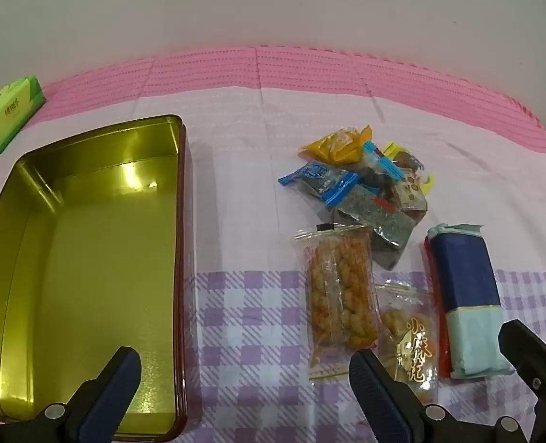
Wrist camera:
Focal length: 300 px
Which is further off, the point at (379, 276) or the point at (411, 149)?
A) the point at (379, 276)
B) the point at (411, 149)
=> B
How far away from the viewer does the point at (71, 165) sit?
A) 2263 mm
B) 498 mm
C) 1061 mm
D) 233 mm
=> D
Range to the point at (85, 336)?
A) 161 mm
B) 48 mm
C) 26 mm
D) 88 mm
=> A
